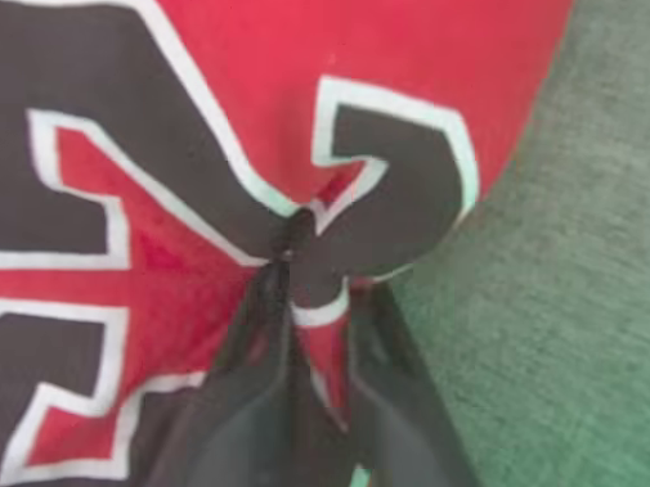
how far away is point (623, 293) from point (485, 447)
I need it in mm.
approximately 27 millimetres
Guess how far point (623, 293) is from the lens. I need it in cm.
approximately 8.1 centimetres
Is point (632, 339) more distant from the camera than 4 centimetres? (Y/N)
Y
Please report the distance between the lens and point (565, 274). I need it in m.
approximately 0.082 metres
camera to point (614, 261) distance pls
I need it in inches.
approximately 3.2 inches
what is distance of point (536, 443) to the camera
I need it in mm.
approximately 85 millimetres
